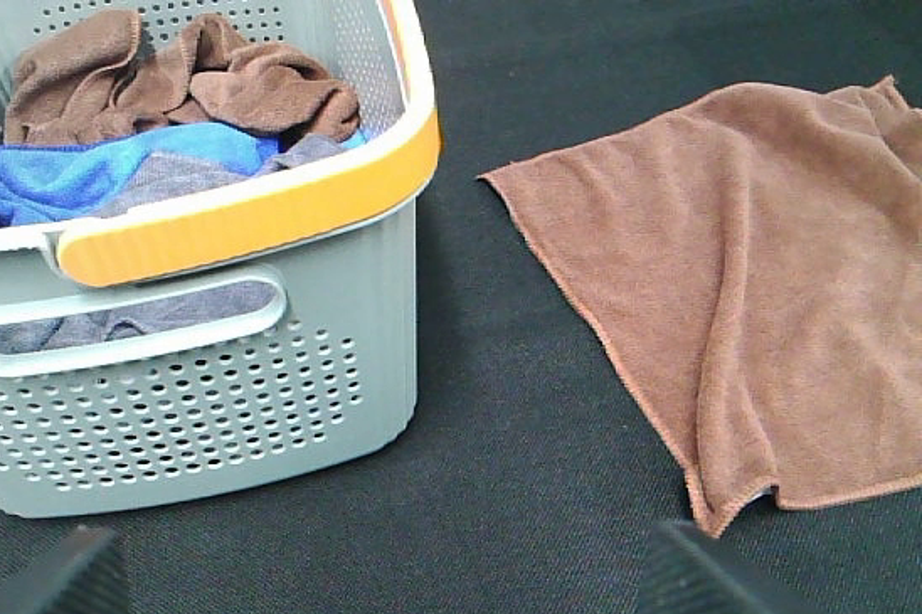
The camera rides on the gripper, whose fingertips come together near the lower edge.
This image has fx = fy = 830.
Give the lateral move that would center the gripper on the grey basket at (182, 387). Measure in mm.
Left: 81 millimetres.
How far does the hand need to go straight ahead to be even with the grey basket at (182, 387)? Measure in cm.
22.8 centimetres.
